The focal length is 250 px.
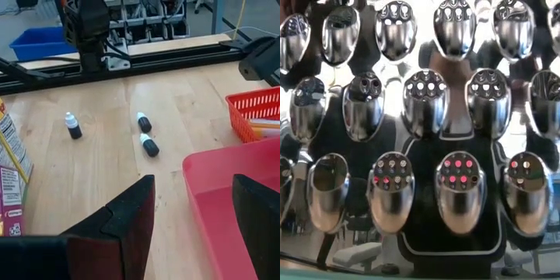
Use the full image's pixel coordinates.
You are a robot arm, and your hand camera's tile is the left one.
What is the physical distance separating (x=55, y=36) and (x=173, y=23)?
1.11m

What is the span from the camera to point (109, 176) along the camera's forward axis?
37.3 centimetres

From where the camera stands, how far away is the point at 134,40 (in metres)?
2.07

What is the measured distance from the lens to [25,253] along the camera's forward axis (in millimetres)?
37

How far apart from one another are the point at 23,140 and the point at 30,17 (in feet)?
13.81

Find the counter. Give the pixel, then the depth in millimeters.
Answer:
(106,155), 406 millimeters

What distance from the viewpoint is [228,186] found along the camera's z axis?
1.080 feet

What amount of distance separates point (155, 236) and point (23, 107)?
0.40m

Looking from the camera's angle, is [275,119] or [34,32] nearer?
[275,119]

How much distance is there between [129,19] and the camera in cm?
201.9

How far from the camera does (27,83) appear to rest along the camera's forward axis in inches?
22.96

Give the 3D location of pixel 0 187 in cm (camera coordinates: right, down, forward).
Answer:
(-13.6, 4.7, 26.2)

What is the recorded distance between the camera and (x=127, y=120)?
47.0cm

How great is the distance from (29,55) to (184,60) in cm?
188.0

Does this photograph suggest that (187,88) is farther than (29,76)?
No

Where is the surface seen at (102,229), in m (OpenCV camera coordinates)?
(-0.009, 0.022, 0.062)

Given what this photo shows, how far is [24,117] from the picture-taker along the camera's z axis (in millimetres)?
516

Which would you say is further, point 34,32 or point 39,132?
point 34,32
